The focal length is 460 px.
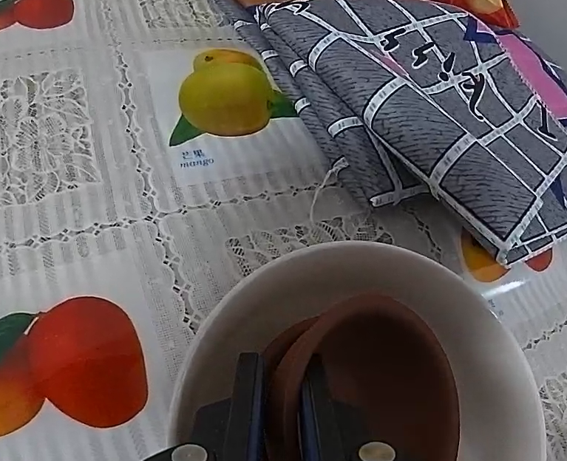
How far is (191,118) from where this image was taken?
229 mm

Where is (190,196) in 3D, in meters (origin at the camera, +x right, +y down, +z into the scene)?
(-0.042, -0.015, 0.204)

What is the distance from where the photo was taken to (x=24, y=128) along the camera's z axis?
19.6 cm

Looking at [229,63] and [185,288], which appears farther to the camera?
[229,63]

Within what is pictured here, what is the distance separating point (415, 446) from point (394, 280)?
0.182 ft

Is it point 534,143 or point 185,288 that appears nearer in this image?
point 185,288

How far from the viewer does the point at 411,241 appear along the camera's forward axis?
0.217 m

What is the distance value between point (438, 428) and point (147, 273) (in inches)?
4.88

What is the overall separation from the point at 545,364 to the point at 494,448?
0.103 metres

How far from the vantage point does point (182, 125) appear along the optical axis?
225 mm

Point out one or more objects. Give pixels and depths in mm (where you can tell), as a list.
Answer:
- white bowl [493, 330]: 143 mm
- folded grey checked cloth [456, 123]

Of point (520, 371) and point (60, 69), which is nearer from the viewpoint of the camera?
point (520, 371)

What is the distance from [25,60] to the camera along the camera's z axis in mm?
218

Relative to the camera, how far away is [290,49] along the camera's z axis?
0.234 meters

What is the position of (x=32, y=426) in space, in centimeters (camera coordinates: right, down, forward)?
(-9.0, 6.9, 13.4)

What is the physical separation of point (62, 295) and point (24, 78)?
13.2 cm

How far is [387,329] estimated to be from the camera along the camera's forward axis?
0.132 metres

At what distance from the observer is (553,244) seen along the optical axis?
0.246 m
